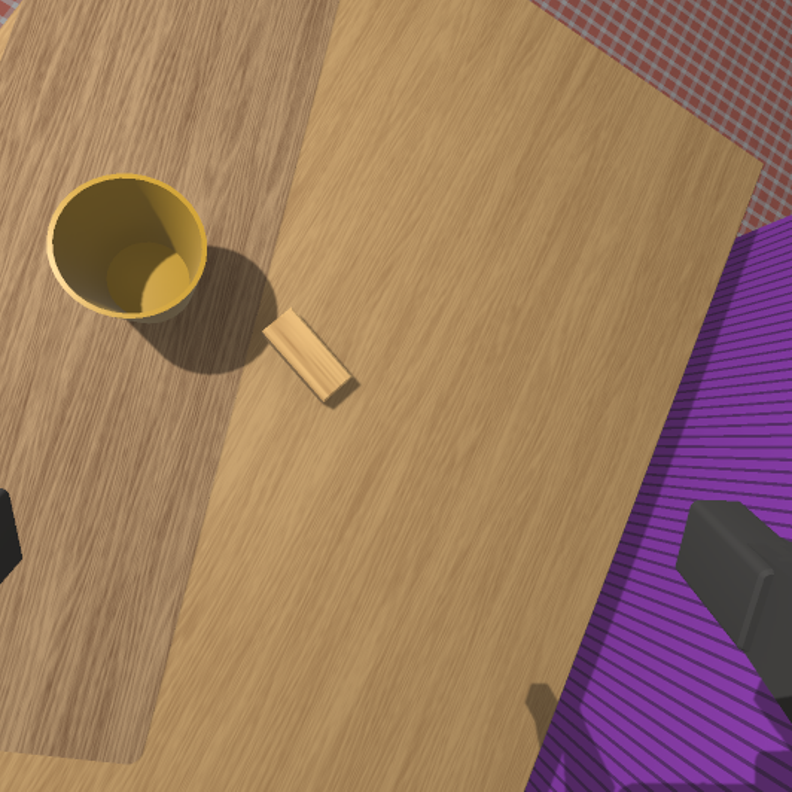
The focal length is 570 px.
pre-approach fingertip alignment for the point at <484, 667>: Right 0.092 m; down 0.304 m
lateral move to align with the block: Left 0.041 m
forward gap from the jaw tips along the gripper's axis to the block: 0.320 m
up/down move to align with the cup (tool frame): Up 0.004 m
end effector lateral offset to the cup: Left 0.168 m
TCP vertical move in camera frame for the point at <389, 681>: Down
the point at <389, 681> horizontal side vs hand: Right
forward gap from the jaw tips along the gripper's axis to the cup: 0.340 m
